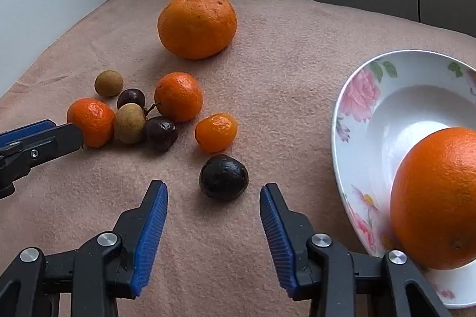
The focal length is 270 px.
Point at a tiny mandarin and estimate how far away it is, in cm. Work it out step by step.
Position in the image: (214, 132)
Edges: (197, 142), (237, 122)
Apparent span = sqrt((237 - 197)**2 + (142 - 122)**2) = 45 px
Physical span ~ 2.8 cm
Depth = focal length * physical span / apparent span = 270 * 2.8 / 45 = 16.8 cm
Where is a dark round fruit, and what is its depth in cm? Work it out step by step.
Position in the image: (224, 179)
Edges: (202, 168), (245, 189)
Apparent span = sqrt((245 - 202)**2 + (189 - 168)**2) = 48 px
Physical span ~ 2.6 cm
Depth = focal length * physical span / apparent span = 270 * 2.6 / 48 = 14.6 cm
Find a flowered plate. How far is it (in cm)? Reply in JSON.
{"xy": [404, 95], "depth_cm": 15.2}
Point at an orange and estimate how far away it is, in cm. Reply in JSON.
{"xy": [198, 23], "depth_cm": 20.9}
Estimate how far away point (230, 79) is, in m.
0.215
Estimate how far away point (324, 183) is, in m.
0.145
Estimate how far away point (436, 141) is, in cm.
8.4
